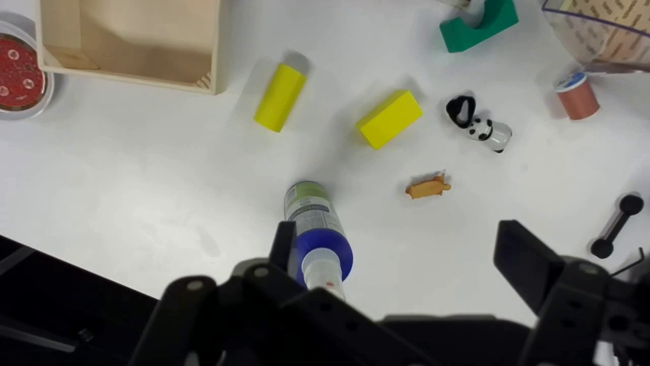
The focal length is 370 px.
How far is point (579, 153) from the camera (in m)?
0.427
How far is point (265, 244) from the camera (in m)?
0.410
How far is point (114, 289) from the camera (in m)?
1.153
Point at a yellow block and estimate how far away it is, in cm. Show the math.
Pixel: (390, 119)
Edges: (364, 138), (414, 98)
Apparent span = sqrt((414 - 364)**2 + (138 - 98)**2) = 64 px
Actual span ~ 6.0 cm
Distance = focal length * actual span / apparent span = 370 * 6.0 / 64 = 34.7 cm
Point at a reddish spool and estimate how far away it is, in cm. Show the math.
Pixel: (579, 99)
Edges: (568, 77), (587, 117)
Apparent span = sqrt((587 - 568)**2 + (117 - 77)**2) = 44 px
Actual span ~ 4.6 cm
Distance = focal length * actual span / apparent span = 370 * 4.6 / 44 = 38.7 cm
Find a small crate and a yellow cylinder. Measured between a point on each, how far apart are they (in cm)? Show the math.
Small crate: pixel (147, 38), depth ~ 33.6 cm
Yellow cylinder: pixel (279, 97), depth ~ 34.1 cm
Offset in the image plane ~ 13.0 cm
Depth offset = 34.1 - 33.6 = 0.5 cm
Total distance = sqrt(offset in the image plane**2 + depth offset**2) = sqrt(13.0**2 + 0.5**2) = 13.0 cm
